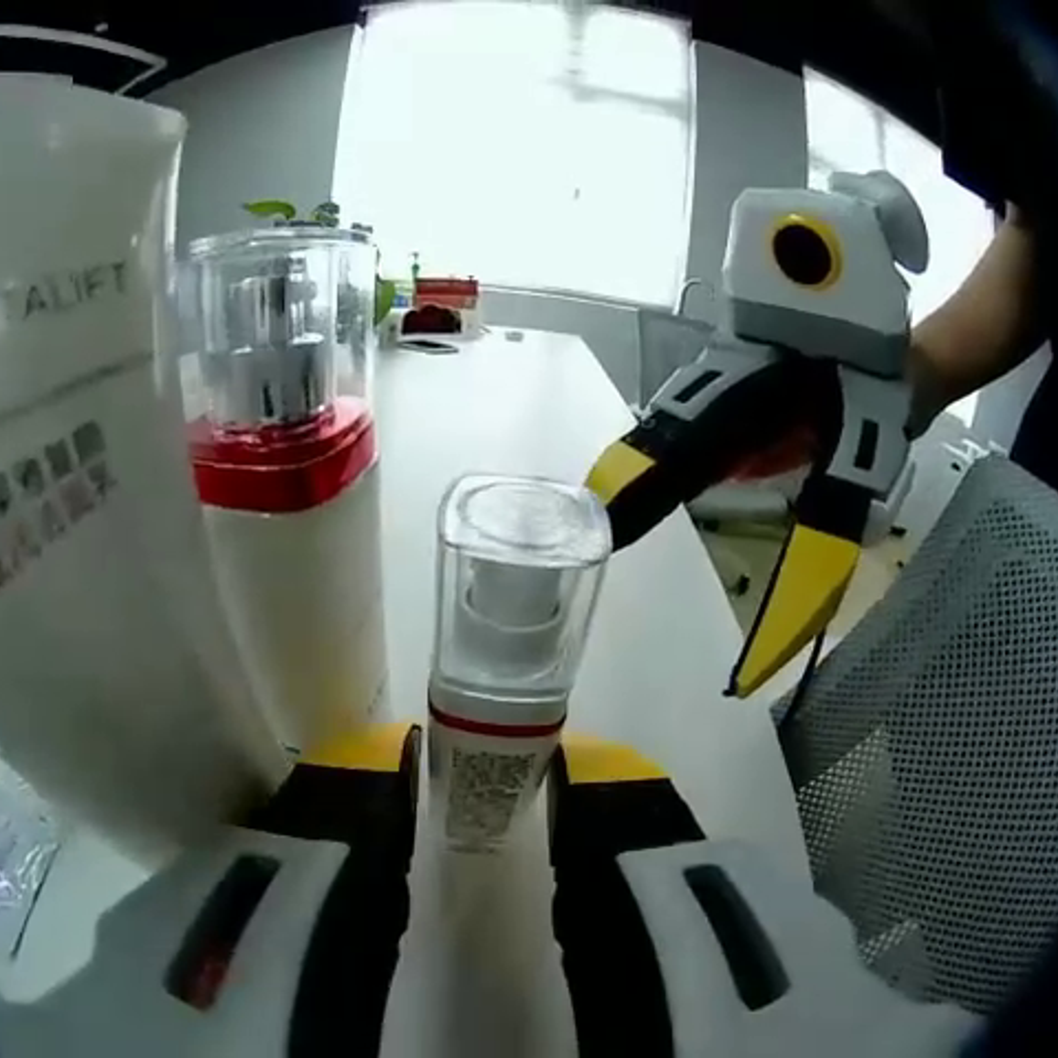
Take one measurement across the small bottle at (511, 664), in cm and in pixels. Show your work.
Physical size ≈ 2.5 cm
Edge pixels: (432, 660), (575, 669)
Apparent size = √((575 − 432)² + (669 − 660)²) = 143 px
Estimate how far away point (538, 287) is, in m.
2.075
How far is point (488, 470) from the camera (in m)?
0.405
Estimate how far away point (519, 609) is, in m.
0.069
